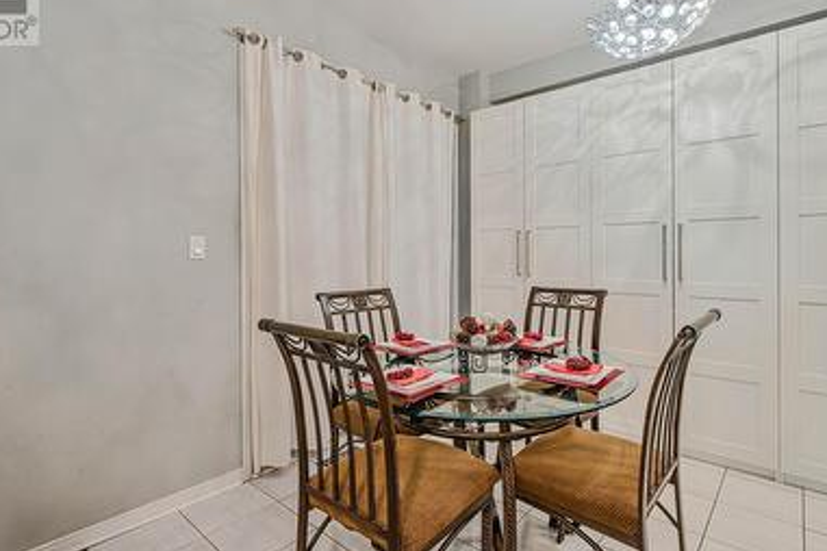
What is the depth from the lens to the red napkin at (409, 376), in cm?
149.6
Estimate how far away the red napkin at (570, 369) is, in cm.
156.0
